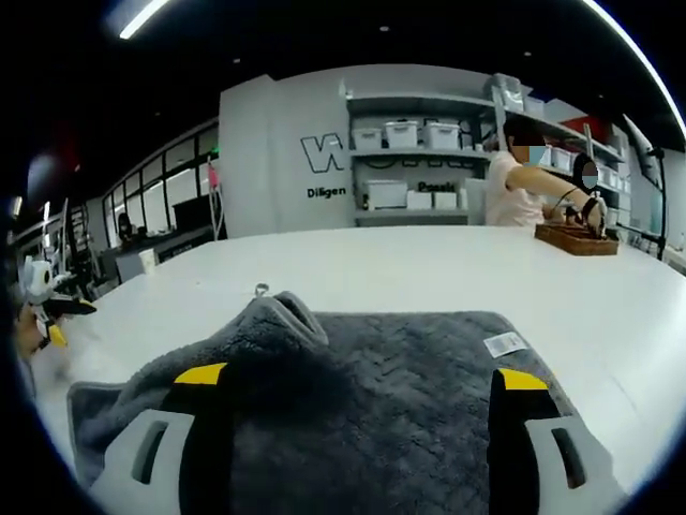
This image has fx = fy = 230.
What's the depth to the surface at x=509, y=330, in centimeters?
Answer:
The surface at x=509, y=330 sits about 22.3 centimeters away.
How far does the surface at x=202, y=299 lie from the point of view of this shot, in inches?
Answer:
The camera is 14.7 inches from the surface at x=202, y=299.
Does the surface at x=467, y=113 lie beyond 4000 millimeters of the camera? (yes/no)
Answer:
No.
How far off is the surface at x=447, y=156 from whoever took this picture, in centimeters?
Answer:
Roughly 228.4 centimeters from the viewpoint.
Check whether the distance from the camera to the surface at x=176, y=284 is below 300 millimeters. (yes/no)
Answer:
No.
